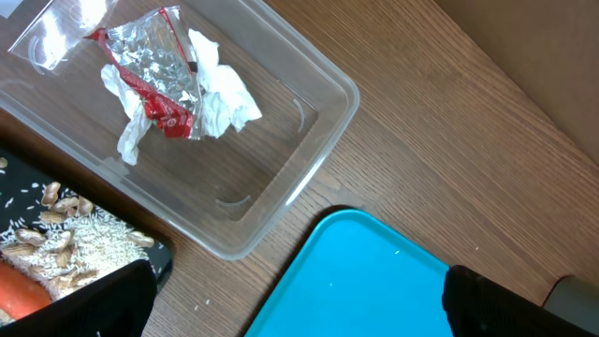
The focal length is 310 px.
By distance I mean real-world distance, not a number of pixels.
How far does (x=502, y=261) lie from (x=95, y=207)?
19.48 inches

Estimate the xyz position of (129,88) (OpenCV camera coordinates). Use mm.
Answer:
(-165, -77, 290)

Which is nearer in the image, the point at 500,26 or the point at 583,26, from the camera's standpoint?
the point at 583,26

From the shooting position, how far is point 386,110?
1.222ft

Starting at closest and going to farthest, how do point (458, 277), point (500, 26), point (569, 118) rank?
point (458, 277) < point (500, 26) < point (569, 118)

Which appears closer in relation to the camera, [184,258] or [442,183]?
[184,258]

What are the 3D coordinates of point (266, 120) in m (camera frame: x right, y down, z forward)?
(-0.040, -0.056, 0.348)

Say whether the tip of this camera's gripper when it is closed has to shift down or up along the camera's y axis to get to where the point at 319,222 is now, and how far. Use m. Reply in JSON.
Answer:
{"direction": "down", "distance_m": 0.029}

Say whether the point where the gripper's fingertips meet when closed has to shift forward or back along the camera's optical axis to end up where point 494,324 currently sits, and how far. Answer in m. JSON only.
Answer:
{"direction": "back", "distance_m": 0.023}

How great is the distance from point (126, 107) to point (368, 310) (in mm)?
351

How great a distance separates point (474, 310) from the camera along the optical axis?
7.9 centimetres

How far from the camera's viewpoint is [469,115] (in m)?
0.391

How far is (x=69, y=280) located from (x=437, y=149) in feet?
1.430

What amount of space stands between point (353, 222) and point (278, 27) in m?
0.227

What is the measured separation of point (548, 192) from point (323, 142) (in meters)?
0.356

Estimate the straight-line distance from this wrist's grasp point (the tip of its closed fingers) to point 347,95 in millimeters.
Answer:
197

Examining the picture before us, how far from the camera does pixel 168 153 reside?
0.330 m

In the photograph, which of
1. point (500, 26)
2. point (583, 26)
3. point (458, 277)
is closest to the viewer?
point (458, 277)

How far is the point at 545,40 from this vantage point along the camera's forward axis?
0.332 meters

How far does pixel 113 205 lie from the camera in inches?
12.72

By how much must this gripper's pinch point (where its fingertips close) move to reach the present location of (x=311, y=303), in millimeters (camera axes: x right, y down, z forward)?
(13, 124, 261)

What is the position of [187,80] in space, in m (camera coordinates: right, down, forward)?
(-0.107, -0.083, 0.286)

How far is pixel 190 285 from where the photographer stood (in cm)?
33.6

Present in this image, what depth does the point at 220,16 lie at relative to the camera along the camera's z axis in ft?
1.070

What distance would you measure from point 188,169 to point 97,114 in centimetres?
10.9

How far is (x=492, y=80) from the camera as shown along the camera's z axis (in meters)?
0.396

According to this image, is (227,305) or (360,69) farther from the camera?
(360,69)
